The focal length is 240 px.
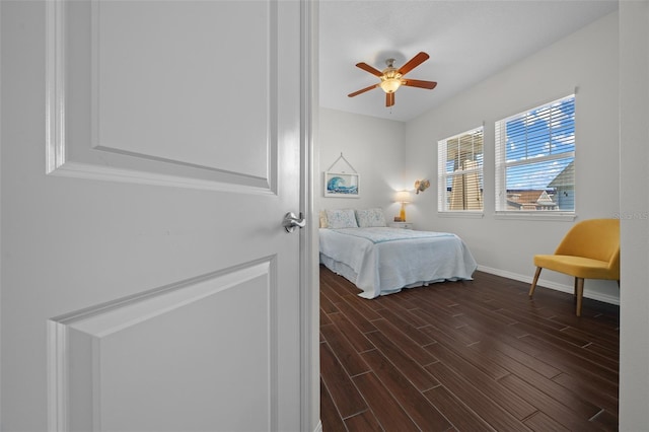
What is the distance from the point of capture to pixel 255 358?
63 centimetres

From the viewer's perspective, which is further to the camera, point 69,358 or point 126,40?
point 126,40

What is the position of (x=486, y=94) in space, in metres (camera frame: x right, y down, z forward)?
(2.47, -1.85, 3.71)

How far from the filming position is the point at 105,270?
0.35 m

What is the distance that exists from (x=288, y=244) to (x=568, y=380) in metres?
1.82

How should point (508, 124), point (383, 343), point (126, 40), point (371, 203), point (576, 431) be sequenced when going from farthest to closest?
point (371, 203), point (508, 124), point (383, 343), point (576, 431), point (126, 40)

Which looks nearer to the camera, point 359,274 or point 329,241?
point 359,274

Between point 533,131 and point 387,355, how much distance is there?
11.3 feet

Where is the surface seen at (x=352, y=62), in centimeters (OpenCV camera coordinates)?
(38, -208, 330)

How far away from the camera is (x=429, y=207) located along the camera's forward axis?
16.0 ft

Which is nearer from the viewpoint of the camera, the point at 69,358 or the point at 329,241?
the point at 69,358

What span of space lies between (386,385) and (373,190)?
4294mm

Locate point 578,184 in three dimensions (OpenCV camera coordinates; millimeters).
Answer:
(2862, -360, 2742)

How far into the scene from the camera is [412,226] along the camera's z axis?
17.3 feet

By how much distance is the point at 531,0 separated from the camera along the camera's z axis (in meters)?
2.35

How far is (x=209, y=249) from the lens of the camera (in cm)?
51

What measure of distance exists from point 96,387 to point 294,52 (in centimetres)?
92

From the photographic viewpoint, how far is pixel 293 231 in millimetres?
774

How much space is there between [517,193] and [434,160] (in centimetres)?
168

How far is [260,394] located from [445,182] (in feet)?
15.7

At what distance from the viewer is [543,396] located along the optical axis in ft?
4.17

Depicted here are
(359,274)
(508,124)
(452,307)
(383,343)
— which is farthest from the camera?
(508,124)

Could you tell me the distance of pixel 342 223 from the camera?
177 inches
